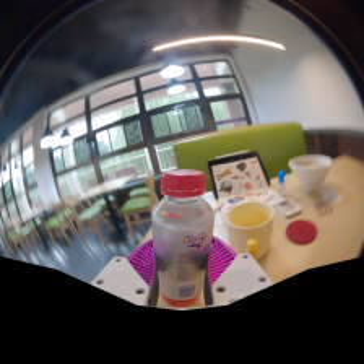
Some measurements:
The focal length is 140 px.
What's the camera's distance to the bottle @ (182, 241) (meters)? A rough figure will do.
0.09 m.
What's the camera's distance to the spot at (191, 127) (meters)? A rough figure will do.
2.84 m.
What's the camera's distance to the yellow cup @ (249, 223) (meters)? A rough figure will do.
0.27 m.
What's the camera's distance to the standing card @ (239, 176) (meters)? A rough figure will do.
0.55 m.
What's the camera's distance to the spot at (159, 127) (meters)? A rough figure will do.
2.83 m.
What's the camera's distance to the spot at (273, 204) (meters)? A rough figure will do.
0.37 m.
